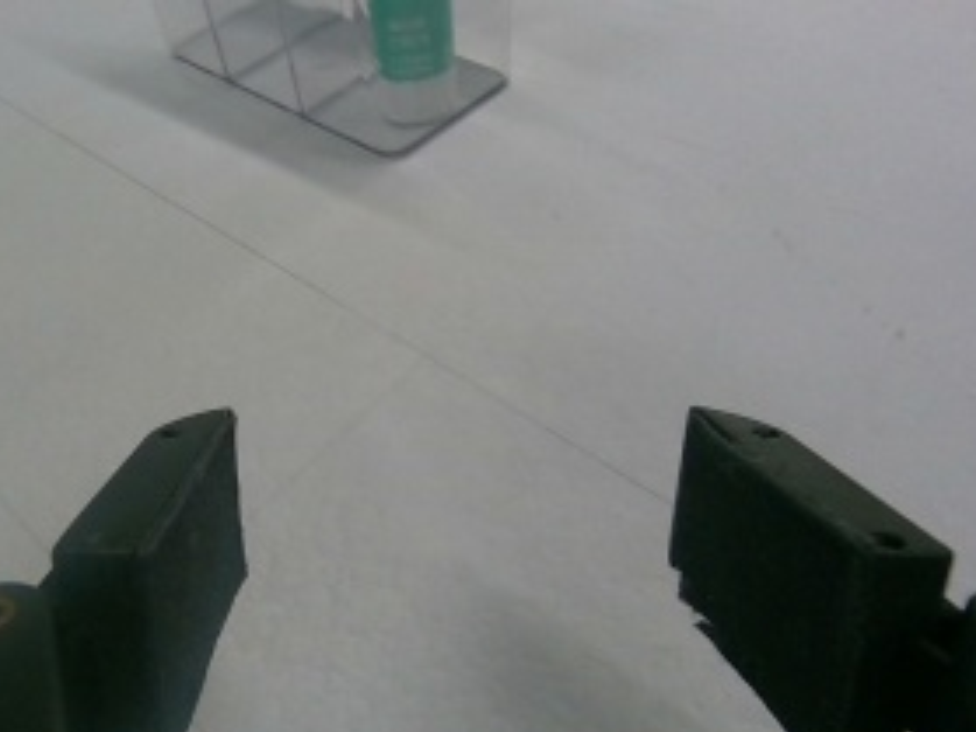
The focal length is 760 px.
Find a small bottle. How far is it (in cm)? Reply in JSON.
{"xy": [411, 68], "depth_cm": 22.5}
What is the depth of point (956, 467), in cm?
15.2
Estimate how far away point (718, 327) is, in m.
0.18
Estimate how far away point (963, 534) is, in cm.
14.4
